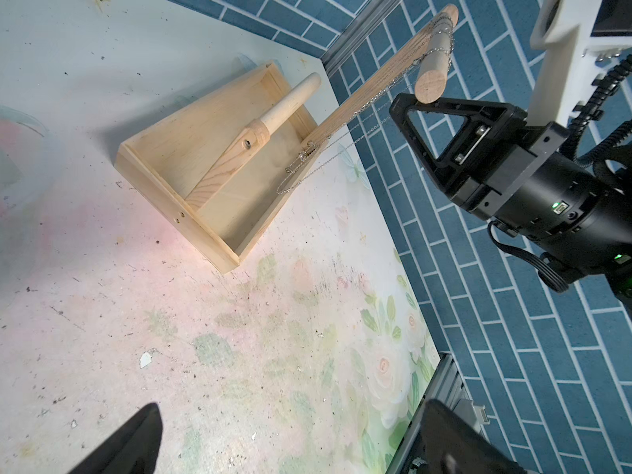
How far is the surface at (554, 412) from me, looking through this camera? approximately 22.5 inches
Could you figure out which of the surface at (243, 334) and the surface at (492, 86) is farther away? the surface at (492, 86)
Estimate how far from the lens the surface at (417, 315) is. approximately 23.9 inches
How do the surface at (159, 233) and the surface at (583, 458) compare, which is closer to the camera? the surface at (159, 233)
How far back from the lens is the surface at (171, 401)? approximately 8.8 inches
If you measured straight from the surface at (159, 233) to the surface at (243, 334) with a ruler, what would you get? approximately 5.4 inches
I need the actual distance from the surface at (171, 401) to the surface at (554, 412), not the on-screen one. approximately 29.0 inches
